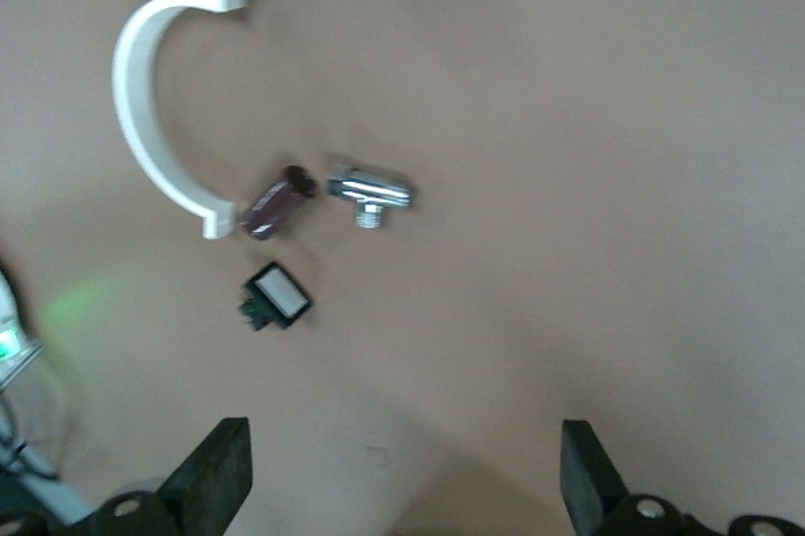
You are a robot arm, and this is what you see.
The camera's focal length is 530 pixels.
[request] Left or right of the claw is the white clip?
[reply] left
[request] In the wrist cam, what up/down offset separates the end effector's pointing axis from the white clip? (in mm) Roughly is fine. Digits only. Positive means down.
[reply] -195
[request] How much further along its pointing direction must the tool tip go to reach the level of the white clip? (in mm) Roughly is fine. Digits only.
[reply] 226
